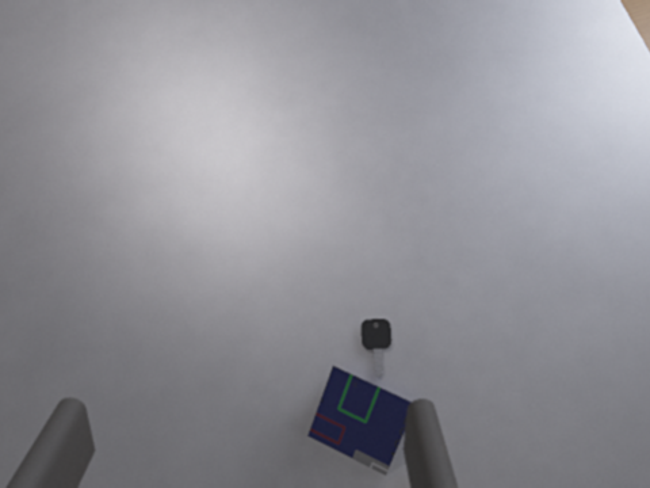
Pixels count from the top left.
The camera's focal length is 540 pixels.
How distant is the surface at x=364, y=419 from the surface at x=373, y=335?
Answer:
5.8 cm
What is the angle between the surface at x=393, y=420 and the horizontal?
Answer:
33°
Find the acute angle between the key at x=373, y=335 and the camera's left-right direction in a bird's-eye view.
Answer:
89°
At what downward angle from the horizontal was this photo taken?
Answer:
70°
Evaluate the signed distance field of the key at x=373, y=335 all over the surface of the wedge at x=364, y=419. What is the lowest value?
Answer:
0.8 cm
